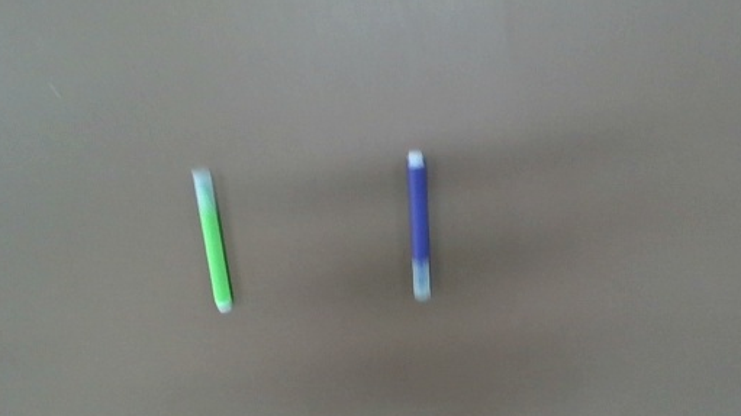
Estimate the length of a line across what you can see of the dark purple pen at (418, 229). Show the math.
True size ≈ 14.2 cm
Opposite edges: (415, 149), (422, 300)
Size in pixels = √((422 - 415)² + (300 - 149)²) = 151 px
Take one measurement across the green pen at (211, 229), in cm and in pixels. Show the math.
True size ≈ 13.9 cm
Opposite edges: (201, 169), (226, 311)
Size in pixels = √((226 - 201)² + (311 - 169)²) = 144 px
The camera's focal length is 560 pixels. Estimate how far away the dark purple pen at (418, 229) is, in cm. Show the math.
Depth = focal length · true size / size in pixels = 560 · 14.2 / 151 = 52.7 cm
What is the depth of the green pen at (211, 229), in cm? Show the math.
Depth = focal length · true size / size in pixels = 560 · 13.9 / 144 = 54.1 cm
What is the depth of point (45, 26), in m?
0.464
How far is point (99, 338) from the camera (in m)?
0.566
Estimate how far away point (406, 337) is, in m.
0.551
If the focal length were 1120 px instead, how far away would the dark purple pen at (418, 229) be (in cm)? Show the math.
Depth = focal length · true size / size in pixels = 1120 · 14.2 / 151 = 105.3 cm
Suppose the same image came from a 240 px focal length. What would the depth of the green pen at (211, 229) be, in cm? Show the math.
Depth = focal length · true size / size in pixels = 240 · 13.9 / 144 = 23.2 cm
